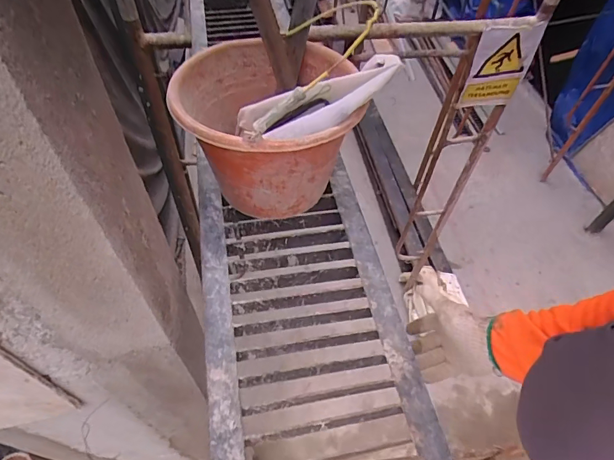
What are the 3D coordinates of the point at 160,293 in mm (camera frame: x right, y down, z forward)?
(-195, 85, 551)

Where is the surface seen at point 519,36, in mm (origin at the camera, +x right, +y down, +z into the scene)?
(629, -573, 1220)

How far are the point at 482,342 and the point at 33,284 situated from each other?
52.4 centimetres

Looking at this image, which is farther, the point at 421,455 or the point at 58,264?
the point at 421,455

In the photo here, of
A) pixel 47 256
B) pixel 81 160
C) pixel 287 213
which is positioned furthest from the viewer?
pixel 287 213

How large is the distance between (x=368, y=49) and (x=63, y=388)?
1203 millimetres

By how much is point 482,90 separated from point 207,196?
1.099m

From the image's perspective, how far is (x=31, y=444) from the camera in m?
0.822

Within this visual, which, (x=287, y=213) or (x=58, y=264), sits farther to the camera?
(x=287, y=213)

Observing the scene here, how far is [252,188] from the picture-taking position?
62.1cm

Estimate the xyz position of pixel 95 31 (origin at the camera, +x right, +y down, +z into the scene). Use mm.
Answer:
(-1048, -985, 2049)

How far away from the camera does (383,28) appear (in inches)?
47.89

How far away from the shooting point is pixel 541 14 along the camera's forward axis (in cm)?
118.9

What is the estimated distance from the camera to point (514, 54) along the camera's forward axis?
1.273 m

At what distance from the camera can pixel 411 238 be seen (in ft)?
9.094

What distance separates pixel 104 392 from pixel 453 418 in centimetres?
207.1

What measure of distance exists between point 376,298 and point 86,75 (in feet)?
1.445

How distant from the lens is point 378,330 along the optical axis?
0.568 metres

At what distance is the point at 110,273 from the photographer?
420mm

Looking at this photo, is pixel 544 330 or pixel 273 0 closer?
pixel 544 330

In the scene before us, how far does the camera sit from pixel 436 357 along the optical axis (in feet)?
2.069

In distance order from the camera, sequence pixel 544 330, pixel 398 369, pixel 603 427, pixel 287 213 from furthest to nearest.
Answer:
pixel 287 213, pixel 398 369, pixel 544 330, pixel 603 427

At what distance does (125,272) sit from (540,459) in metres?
0.381
